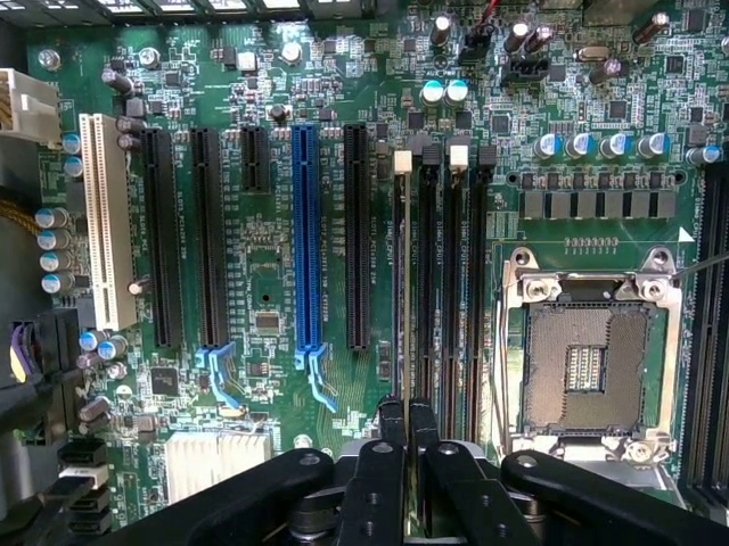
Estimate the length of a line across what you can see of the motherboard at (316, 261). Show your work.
Actual span ~ 27.0 cm
Edge pixels: (47, 271), (699, 247)
Apparent span = sqrt((699 - 47)**2 + (271 - 247)**2) = 652 px
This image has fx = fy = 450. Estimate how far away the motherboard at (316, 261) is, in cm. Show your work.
Depth = focal length * actual span / apparent span = 450 * 27.0 / 652 = 18.6 cm
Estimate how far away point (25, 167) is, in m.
0.184
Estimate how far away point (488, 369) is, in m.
0.189
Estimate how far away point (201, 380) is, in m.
0.196
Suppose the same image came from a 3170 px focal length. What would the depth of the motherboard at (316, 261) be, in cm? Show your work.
Depth = focal length * actual span / apparent span = 3170 * 27.0 / 652 = 131.3 cm
